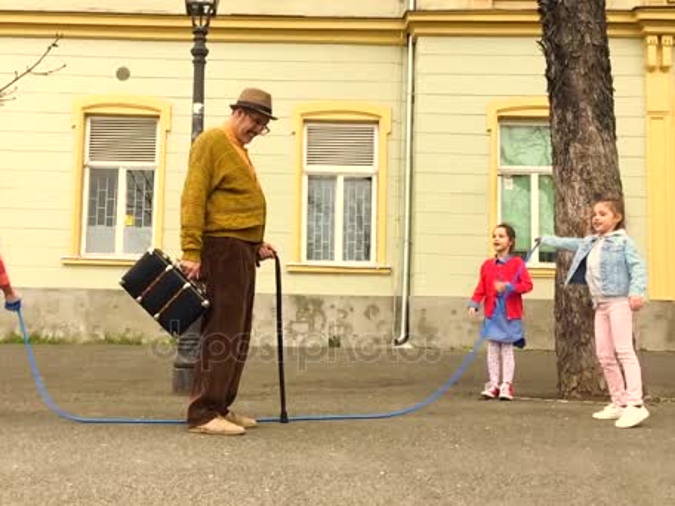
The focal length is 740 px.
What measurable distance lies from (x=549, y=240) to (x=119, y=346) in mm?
7195

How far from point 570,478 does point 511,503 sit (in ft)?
1.77

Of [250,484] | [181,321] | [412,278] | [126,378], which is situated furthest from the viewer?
[412,278]

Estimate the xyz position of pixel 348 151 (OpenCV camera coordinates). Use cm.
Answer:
(17, -160, 1176)

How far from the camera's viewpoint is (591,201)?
6.33m

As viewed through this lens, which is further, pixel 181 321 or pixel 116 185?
pixel 116 185

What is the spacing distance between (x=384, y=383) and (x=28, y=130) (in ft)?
24.0

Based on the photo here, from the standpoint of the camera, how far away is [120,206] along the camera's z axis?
11638mm

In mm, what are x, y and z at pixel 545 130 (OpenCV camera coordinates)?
(3198, -1883, 11658)

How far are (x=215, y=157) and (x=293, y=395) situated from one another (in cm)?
289

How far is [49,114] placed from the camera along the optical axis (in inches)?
451

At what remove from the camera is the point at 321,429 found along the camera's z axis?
4865mm

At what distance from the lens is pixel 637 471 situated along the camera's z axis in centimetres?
395

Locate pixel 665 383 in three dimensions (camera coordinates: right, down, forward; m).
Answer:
(3.32, 1.33, 7.74)

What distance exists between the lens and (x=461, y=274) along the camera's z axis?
1121cm

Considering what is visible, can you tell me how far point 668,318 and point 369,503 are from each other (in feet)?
29.4

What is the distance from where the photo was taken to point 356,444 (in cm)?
441

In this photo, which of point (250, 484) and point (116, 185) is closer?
point (250, 484)

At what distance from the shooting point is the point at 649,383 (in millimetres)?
7740

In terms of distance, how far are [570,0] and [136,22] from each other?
7.37m

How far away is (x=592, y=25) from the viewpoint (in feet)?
21.1

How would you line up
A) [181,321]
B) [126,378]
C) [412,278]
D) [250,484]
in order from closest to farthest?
[250,484] < [181,321] < [126,378] < [412,278]

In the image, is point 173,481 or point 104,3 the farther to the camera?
point 104,3
